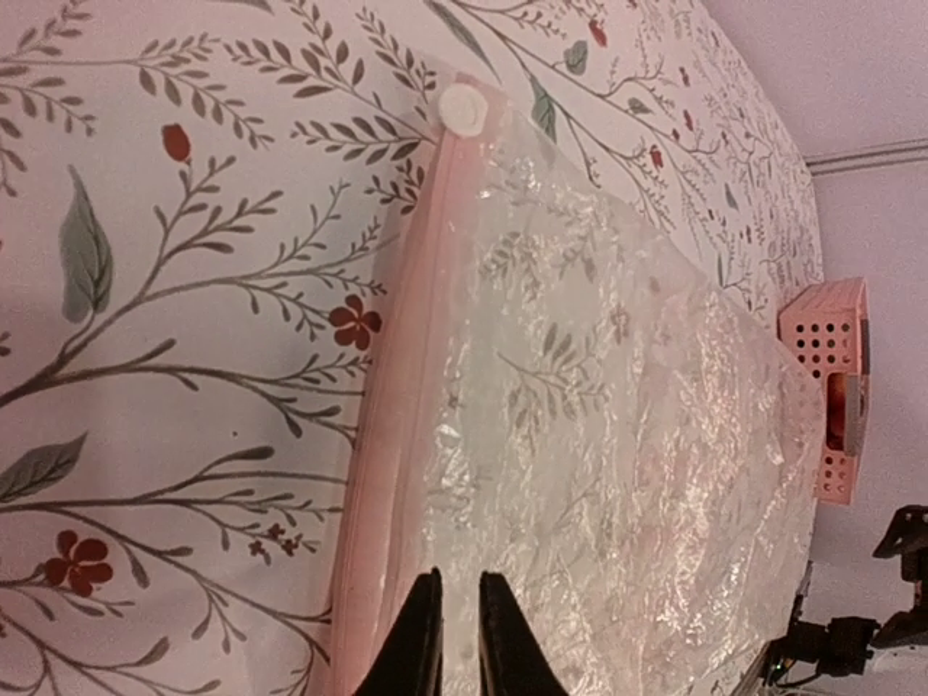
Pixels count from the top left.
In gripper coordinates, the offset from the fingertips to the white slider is 0.0 cm to the right, 9.3 cm up and 10.7 cm forward.
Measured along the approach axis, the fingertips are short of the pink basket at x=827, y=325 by 27.7 cm.
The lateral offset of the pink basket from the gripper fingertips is 33.6 cm to the right.
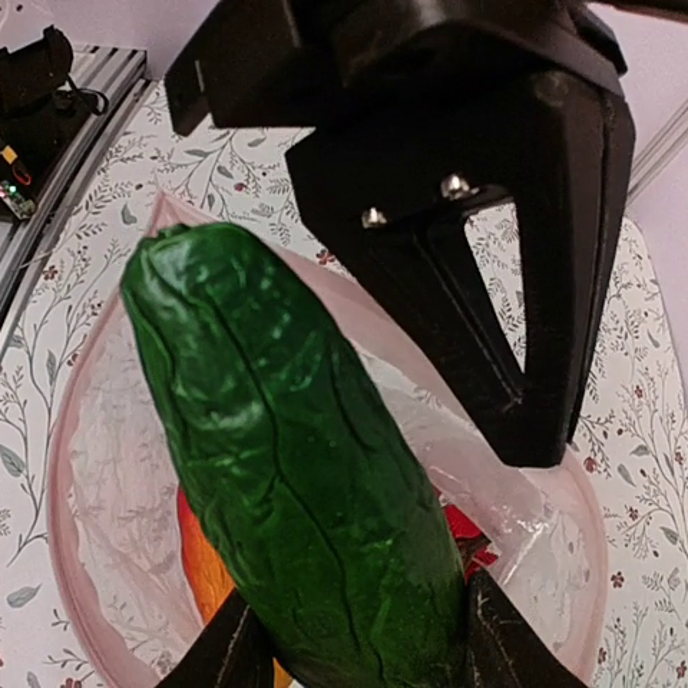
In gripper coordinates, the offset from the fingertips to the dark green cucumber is 0.8 cm to the left, 4.3 cm up and 1.5 cm back.
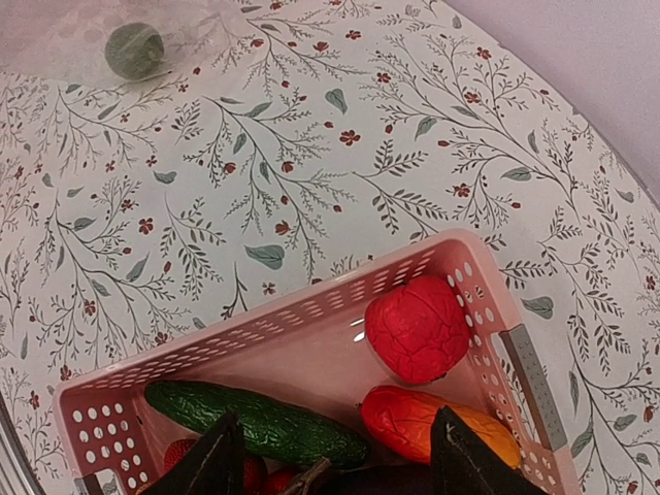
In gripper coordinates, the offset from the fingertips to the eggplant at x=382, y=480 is 2.9 cm to the right, 11.6 cm down and 3.8 cm forward.
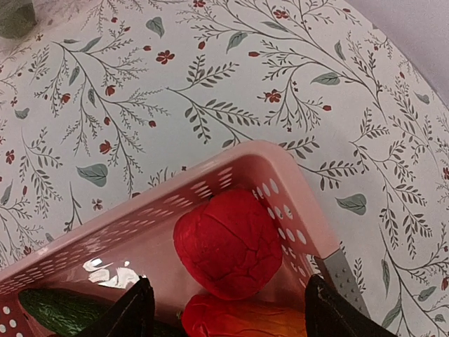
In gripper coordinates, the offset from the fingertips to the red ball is 0.1 cm to the left, 0.4 cm up and 2.8 cm forward.
